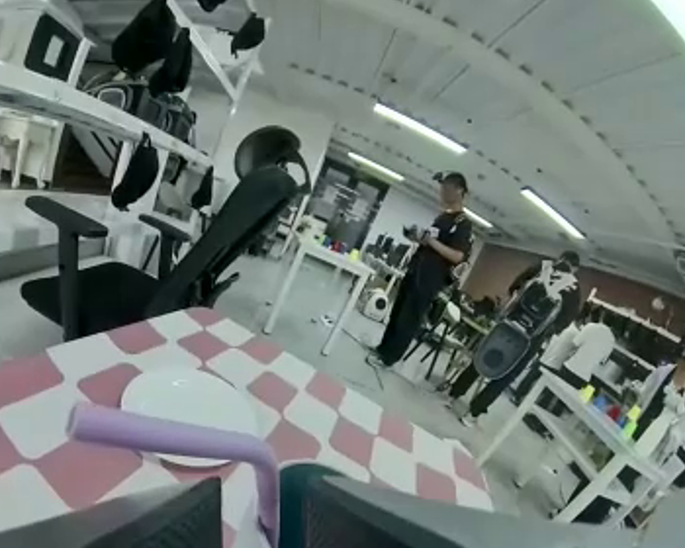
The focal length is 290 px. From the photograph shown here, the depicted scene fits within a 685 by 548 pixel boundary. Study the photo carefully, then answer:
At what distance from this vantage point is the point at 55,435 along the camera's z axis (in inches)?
5.96

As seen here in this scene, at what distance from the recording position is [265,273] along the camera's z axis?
3759 mm

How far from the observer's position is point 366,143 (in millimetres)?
5104

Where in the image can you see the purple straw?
(175, 431)

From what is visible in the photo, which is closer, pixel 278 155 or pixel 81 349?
pixel 81 349

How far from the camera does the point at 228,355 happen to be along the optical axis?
0.43 m

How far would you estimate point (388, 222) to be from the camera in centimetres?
531.3

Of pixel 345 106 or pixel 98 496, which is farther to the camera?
pixel 345 106

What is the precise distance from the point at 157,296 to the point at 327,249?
5.329 feet

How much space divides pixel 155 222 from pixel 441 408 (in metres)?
2.52

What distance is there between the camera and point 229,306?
223.4cm

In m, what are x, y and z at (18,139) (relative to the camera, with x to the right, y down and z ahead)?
(-3.192, -1.693, 1.889)

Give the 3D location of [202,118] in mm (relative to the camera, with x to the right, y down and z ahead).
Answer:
(-2124, -2679, 4381)

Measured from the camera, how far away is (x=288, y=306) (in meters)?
2.94

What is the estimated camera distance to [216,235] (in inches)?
24.60

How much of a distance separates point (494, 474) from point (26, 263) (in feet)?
10.37

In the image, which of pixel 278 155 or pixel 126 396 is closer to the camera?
pixel 126 396

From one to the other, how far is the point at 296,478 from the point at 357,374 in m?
2.16
